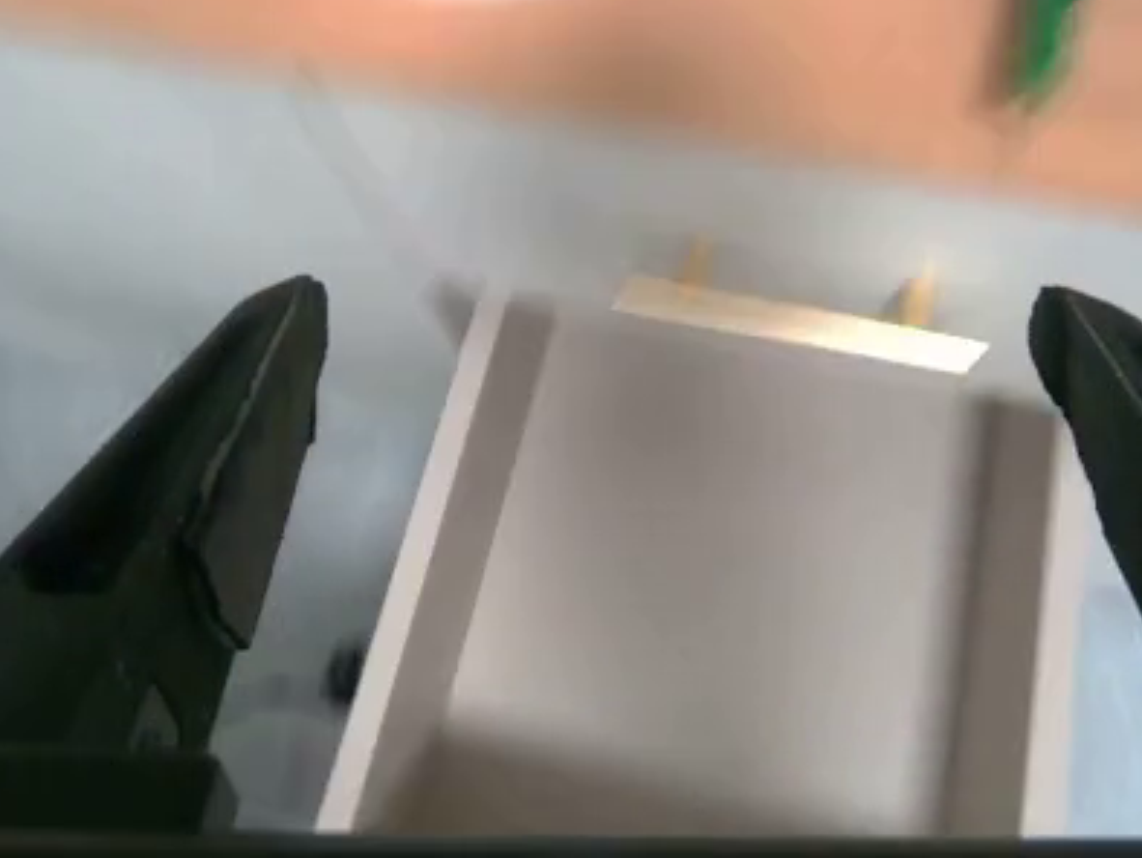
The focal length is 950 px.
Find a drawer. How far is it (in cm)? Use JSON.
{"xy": [726, 627], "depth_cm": 62.8}
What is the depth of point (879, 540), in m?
0.623
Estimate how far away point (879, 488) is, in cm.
62.9
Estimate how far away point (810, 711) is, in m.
0.607
